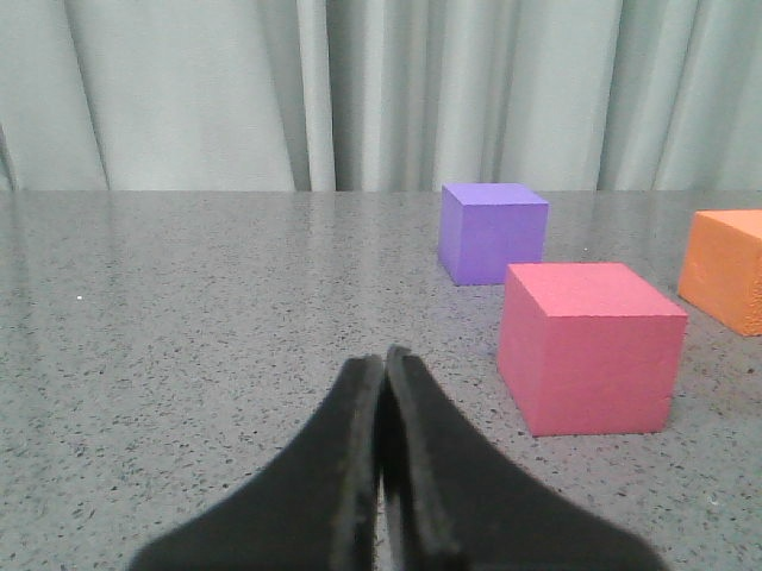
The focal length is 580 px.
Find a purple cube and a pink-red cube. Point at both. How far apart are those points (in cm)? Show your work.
Purple cube: at (493, 225), depth ≈ 39.9 cm
Pink-red cube: at (591, 338), depth ≈ 24.2 cm
Offset in the image plane ≈ 5.7 cm
Depth offset = 39.9 − 24.2 = 15.7 cm
Straight-line distance = √(offset in the image plane² + depth offset²) = √(5.7² + 15.7²) = 16.7 cm
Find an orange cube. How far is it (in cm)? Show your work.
Pixel: (720, 280)
Edge pixels: (720, 211), (720, 320)
Span in the image = 320 − 211 = 109 px
Actual span ≈ 6.9 cm
Distance from the camera = focal length × actual span ÷ span in the image = 580 × 6.9 ÷ 109 = 36.7 cm
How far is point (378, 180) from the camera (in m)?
0.668
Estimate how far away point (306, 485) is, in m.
0.068
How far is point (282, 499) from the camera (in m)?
0.065
